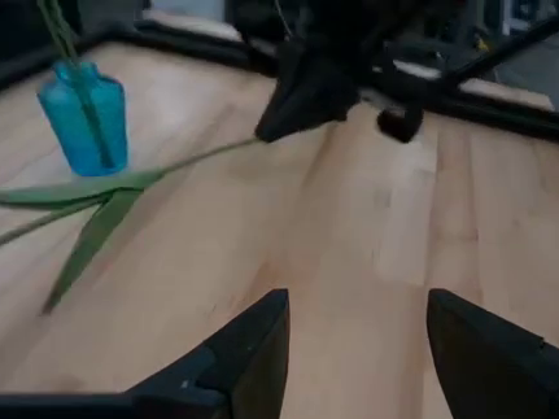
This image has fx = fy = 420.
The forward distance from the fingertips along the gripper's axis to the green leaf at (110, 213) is 26.0 cm.
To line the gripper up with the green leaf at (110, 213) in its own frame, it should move 20.0 cm left and 5.2 cm down.
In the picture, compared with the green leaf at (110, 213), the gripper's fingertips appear lower.
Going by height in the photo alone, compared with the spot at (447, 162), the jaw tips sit lower.
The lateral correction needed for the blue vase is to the left.
